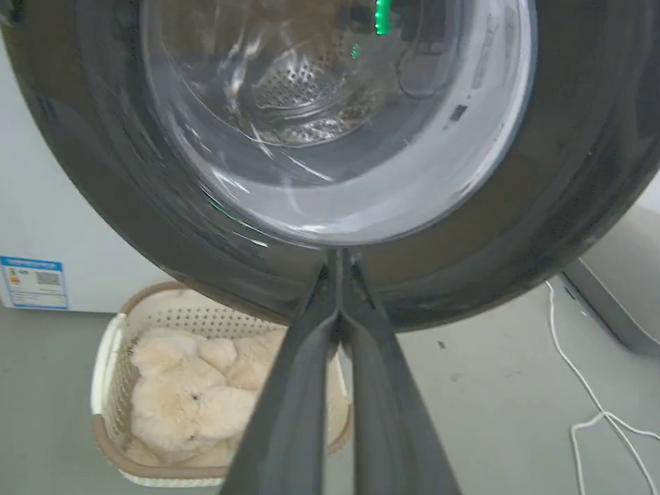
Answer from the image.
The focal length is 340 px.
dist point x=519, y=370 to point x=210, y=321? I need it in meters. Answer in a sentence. Going straight from point x=519, y=370 to point x=210, y=321 covers 0.781 m.
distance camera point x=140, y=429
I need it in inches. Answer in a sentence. The distance from the camera to point x=140, y=429 is 14.8 in.
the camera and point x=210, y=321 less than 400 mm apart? No.
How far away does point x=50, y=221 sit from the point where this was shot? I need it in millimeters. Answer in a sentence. Looking through the camera, point x=50, y=221 is about 395 mm away.
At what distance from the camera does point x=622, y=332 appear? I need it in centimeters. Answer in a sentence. Measured from the camera, point x=622, y=332 is 114.0 cm away.
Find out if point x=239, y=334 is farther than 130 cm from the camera No.
